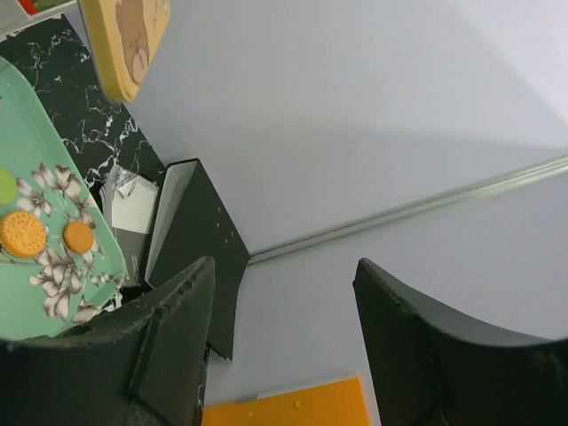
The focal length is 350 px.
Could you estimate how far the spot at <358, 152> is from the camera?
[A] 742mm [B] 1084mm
A
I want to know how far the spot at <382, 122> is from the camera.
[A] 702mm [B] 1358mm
A
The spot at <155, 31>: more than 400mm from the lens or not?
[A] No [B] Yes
A
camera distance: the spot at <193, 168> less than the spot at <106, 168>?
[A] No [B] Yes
A
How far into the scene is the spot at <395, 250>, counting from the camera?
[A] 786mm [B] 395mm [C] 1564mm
A
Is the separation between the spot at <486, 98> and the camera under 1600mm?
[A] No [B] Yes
B
